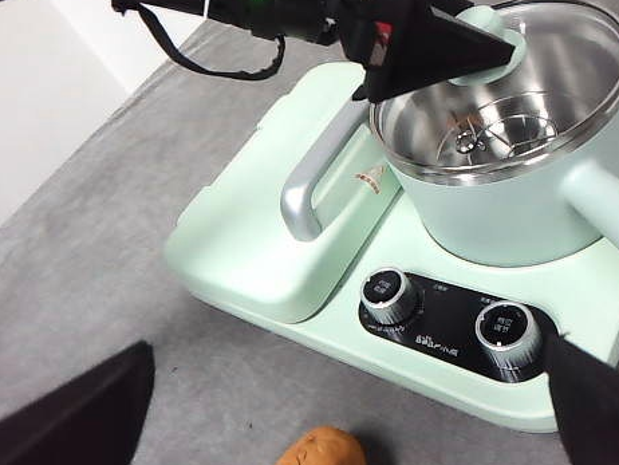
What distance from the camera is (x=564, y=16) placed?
0.368 meters

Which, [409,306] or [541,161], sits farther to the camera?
[409,306]

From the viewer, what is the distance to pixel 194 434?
0.485 metres

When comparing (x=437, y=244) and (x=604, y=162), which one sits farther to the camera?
(x=437, y=244)

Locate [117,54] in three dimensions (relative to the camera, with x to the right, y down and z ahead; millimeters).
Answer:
(-450, -420, 1447)

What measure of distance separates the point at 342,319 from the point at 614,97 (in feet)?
0.723

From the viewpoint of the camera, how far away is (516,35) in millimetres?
358

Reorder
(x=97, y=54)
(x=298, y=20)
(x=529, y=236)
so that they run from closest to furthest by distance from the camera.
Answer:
(x=298, y=20)
(x=529, y=236)
(x=97, y=54)

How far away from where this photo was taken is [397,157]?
0.359 metres

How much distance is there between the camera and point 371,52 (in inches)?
12.43

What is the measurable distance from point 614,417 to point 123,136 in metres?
0.890

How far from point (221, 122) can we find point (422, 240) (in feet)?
1.459

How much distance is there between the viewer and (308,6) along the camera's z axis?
1.002ft

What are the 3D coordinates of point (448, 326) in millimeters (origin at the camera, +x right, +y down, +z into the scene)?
(87, 59, 374)

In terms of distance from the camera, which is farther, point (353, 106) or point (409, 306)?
point (353, 106)

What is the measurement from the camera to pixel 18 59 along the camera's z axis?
54.12 inches

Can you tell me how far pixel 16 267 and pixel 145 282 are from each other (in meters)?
0.238

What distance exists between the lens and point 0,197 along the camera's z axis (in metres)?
1.413

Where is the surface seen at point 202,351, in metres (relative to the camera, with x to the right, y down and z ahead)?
(-0.092, 0.104, 0.539)

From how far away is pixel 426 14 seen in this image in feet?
1.023

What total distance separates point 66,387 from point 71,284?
0.641 metres

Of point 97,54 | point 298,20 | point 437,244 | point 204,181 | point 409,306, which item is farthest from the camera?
point 97,54

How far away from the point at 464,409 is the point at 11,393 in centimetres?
47.1
